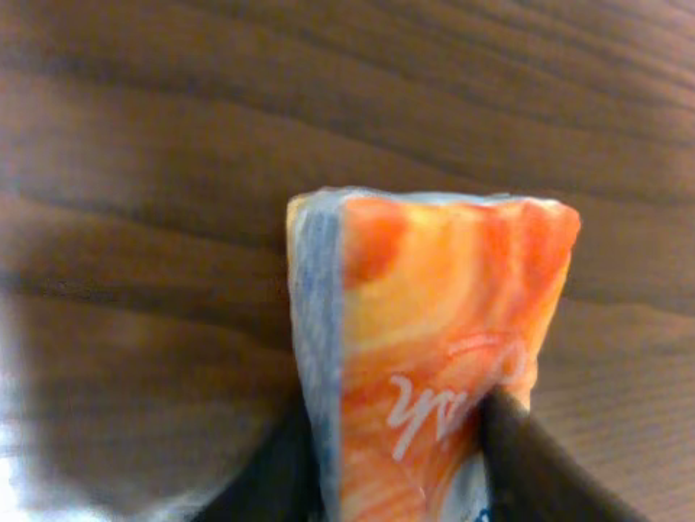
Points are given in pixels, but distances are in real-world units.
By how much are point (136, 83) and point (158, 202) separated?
20 mm

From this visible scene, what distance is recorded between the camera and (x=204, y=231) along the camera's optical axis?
87 millimetres

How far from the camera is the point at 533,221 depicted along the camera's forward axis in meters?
0.083

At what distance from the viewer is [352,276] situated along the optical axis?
0.240ft

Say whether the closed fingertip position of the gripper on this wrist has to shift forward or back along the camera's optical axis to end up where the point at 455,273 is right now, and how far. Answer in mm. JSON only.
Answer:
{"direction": "back", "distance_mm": 18}

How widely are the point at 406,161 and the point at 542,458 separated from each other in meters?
0.063

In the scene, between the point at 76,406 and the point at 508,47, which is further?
the point at 508,47

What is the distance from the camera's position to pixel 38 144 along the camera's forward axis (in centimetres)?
7.6

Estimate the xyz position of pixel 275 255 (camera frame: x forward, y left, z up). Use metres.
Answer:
(0.093, 0.014, 0.001)

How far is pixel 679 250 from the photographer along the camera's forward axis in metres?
0.143

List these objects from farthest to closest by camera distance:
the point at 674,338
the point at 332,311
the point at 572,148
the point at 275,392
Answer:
the point at 674,338, the point at 572,148, the point at 275,392, the point at 332,311

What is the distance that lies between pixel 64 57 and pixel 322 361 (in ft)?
0.205

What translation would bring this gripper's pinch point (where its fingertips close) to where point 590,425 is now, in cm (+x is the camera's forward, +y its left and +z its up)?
(4.2, -6.6, -1.5)

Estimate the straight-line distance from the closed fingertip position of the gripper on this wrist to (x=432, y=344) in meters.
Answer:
0.028

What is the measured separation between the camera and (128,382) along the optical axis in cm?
8.6

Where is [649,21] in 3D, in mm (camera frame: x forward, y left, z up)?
(124, -85, 68)

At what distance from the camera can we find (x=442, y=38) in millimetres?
100

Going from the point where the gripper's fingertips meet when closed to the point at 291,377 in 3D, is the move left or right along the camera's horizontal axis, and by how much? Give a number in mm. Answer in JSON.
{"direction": "left", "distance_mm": 19}

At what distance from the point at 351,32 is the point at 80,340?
75 mm

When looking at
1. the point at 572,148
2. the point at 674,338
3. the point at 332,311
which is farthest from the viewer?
the point at 674,338

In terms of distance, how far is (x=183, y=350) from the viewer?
0.291 ft

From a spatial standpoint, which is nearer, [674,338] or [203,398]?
[203,398]

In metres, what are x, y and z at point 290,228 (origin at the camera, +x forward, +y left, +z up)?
(0.089, 0.010, 0.006)

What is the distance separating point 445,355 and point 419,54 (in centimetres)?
6.3

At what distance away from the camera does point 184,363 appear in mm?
89

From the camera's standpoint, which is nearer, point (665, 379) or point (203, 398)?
point (203, 398)

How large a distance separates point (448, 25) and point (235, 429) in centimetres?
9.5
